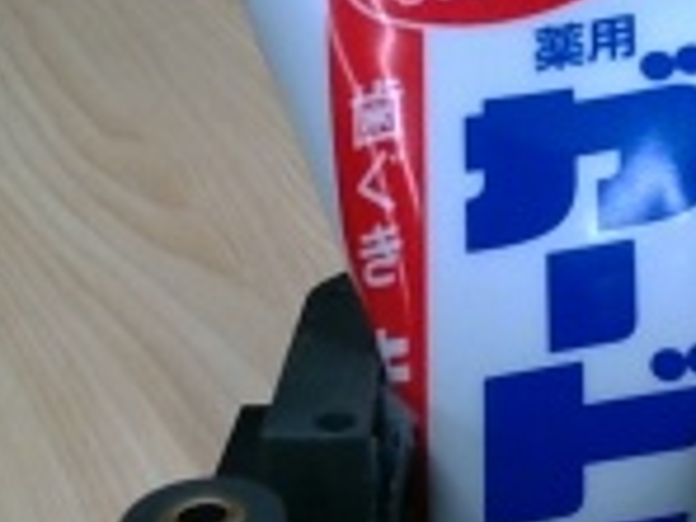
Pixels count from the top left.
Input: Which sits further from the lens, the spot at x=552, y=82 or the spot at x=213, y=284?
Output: The spot at x=213, y=284
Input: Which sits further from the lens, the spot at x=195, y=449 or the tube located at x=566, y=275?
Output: The spot at x=195, y=449
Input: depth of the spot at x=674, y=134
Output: Roughly 73 millimeters
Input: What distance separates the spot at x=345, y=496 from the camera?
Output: Roughly 73 millimeters
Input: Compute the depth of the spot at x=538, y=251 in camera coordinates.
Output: Roughly 76 millimeters
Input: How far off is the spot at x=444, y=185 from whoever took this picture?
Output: Roughly 75 millimeters
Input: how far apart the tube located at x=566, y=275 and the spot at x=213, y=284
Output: Roughly 302 millimeters
